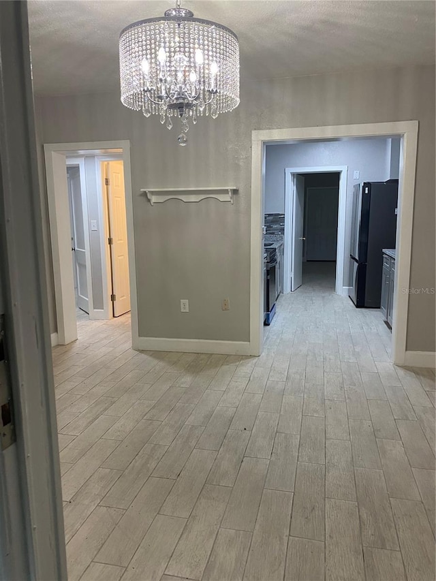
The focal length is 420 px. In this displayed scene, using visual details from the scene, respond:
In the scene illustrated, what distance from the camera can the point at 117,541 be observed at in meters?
1.69

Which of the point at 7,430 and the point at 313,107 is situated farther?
the point at 313,107

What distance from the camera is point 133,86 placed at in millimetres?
2309

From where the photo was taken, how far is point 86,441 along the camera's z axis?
2449 millimetres

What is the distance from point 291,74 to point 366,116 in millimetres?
701

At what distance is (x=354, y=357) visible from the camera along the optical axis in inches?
149

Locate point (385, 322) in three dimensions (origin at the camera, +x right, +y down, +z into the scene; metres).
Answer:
(1.99, 0.38, 4.94)

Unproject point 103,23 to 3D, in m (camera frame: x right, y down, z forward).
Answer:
(-0.67, -1.58, 2.46)

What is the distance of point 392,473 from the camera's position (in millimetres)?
2113

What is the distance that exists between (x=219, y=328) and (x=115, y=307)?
204 centimetres

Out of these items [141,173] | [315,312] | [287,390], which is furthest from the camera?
[315,312]

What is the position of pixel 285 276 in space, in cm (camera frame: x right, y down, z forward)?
(111, -22, 688)

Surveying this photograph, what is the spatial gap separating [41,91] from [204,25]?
225 cm

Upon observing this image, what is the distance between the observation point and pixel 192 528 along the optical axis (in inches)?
69.2

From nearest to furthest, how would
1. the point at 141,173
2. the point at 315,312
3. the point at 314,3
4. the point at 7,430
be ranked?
the point at 7,430 < the point at 314,3 < the point at 141,173 < the point at 315,312

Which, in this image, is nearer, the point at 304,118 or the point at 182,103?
the point at 182,103

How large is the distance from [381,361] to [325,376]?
0.66 metres

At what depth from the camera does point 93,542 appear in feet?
5.54

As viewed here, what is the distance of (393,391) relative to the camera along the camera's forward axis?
10.1 ft

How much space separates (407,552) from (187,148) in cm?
329

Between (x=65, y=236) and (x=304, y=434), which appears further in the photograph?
(x=65, y=236)

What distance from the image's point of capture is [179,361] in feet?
12.4

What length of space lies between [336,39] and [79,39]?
166cm
